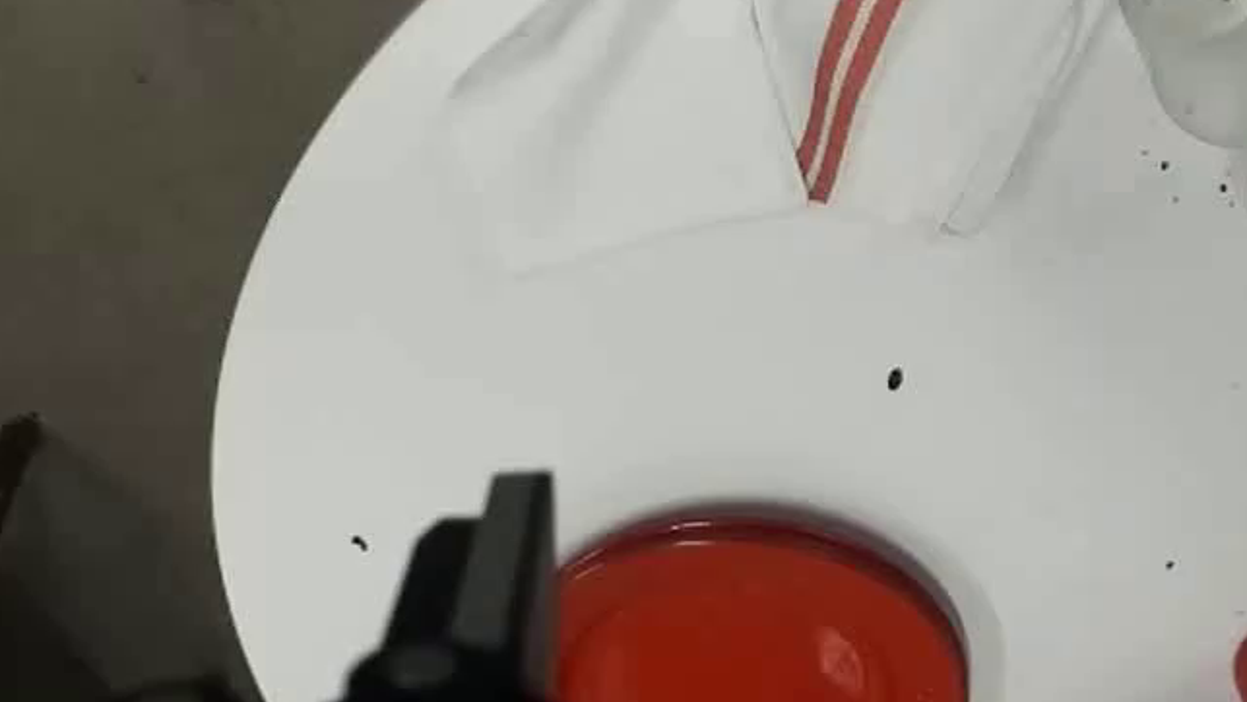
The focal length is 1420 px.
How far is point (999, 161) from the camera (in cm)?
61.3
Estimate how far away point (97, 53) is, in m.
1.43
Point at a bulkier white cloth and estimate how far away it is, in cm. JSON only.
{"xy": [801, 55], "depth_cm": 59.6}
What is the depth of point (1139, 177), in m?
0.62
